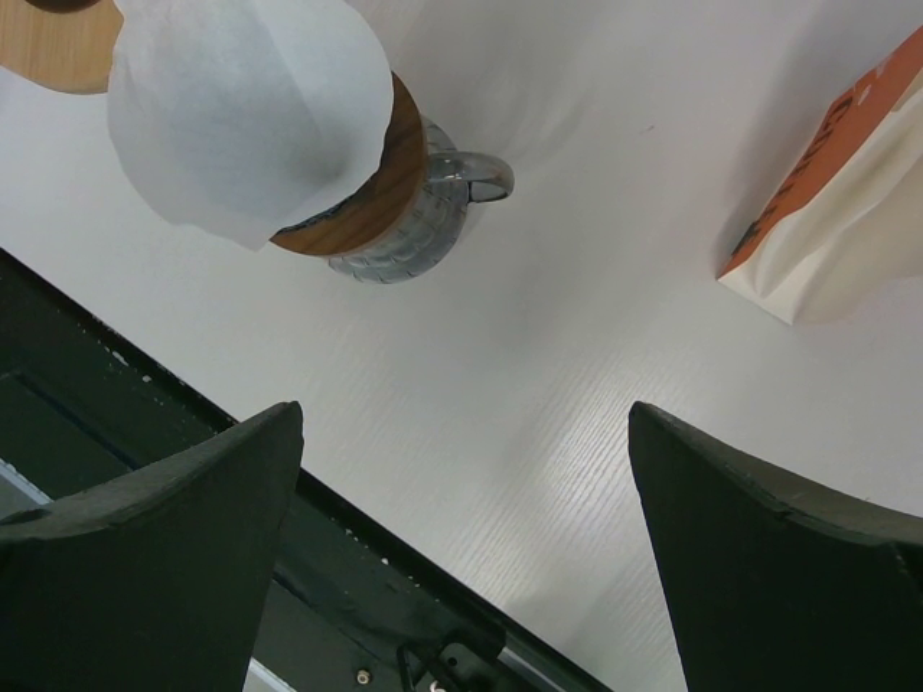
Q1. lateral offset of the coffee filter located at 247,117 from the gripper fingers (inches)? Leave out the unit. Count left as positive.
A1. +3.7

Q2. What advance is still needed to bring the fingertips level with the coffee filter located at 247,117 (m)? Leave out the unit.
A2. 0.152

